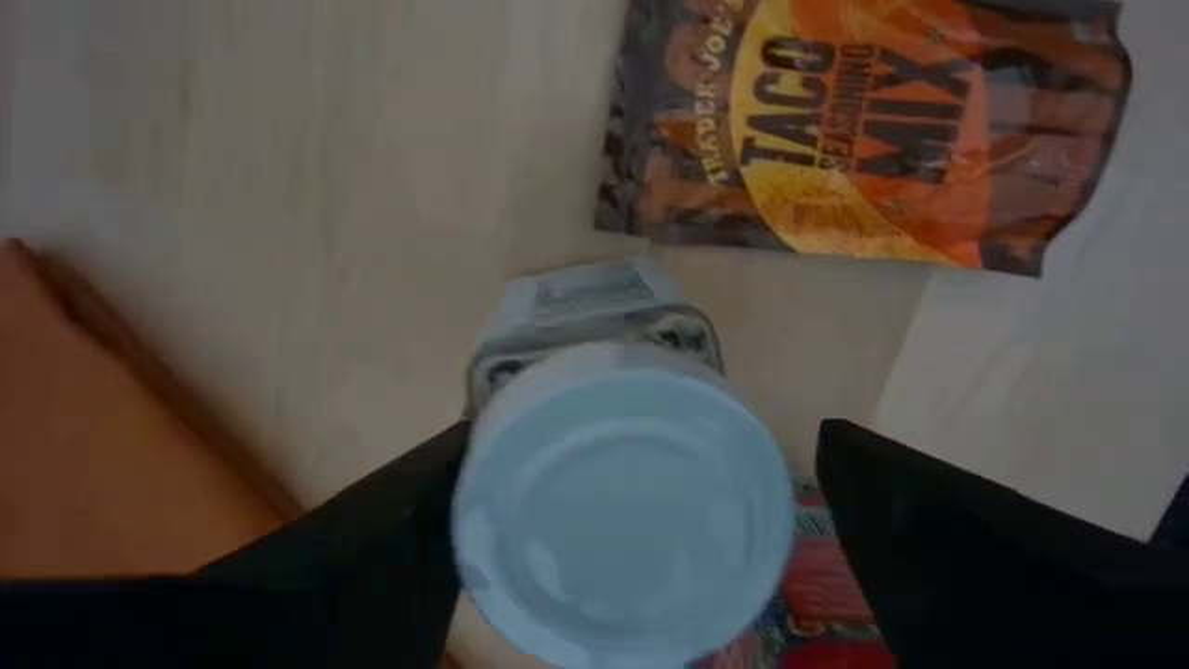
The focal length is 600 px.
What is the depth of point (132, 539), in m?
0.173
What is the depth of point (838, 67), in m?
0.156
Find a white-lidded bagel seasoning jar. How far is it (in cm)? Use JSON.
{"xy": [623, 511], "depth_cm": 7.5}
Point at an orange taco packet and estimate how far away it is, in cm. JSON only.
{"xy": [874, 121], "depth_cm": 15.5}
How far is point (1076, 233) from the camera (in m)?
0.181
